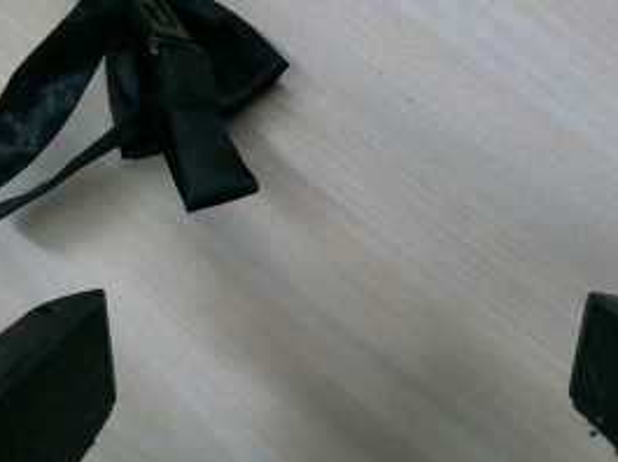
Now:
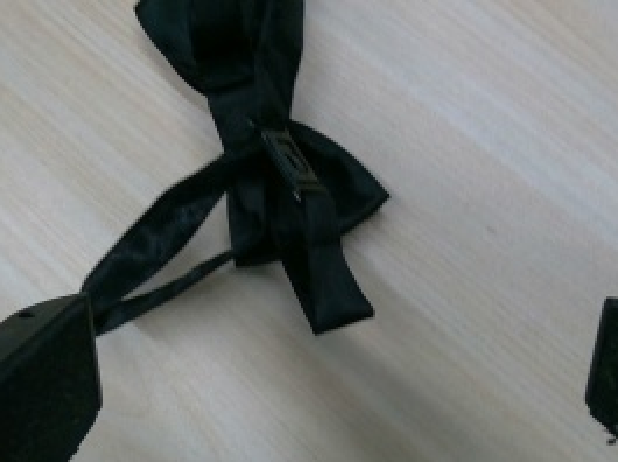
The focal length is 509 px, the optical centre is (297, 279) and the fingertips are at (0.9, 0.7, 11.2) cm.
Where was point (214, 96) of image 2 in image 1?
out of view
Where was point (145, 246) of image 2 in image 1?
[12, 136]
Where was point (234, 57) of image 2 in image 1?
out of view
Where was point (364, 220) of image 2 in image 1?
[262, 96]
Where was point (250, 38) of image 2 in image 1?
out of view
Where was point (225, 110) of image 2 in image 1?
out of view
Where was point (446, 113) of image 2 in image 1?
out of view
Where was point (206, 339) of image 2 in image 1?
[100, 244]
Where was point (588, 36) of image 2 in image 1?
out of view
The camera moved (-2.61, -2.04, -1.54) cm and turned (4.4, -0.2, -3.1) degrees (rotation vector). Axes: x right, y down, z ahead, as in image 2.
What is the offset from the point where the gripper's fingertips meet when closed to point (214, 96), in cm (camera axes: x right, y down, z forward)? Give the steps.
Match in image 1: out of view, so can't triangulate
Depth by eye ≈ 15.1 cm
Right of the camera = (x - centre x) × depth / focal length = (214 - 297) × 15.1 / 509 = -2.5 cm
Down from the camera = (y - centre y) × depth / focal length = (96 - 279) × 15.1 / 509 = -5.4 cm
Offset = (right, down, depth) - fingertips = (-2.5, -5.4, 15.1) - (0.9, 0.7, 11.2) = (-3.4, -6.1, 3.9) cm
Is that point where the fingertips would close? no
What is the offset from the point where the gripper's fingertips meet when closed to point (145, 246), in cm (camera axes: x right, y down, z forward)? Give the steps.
Match in image 1: (12, 136)
Lens distortion: small
Corrected for the turn = (12, 136) rotated by (-4.4, 0.2, 3.1) degrees = (27, 163)
Disparity in x = 27 - 145 = -118 px
Pixels from centre = 27 - 297 = -270 px
Depth = (focal length × move right - pixels from centre × move ahead) / disparity = (509 × (-2.61) - (-270) × (-1.54)) / (-118) = (-1328.49 - 415.8) / (-118) = -1744.29 / (-118) = 14.8 cm
Right of the camera = (x - centre x) × depth / focal length = (145 - 297) × 14.8 / 509 = -4.4 cm
Down from the camera = (y - centre y) × depth / focal length = (246 - 279) × 14.8 / 509 = -1.0 cm
Offset = (right, down, depth) - fingertips = (-4.4, -1.0, 14.8) - (0.9, 0.7, 11.2) = (-5.3, -1.7, 3.6) cm
Is that point where the fingertips would close? no
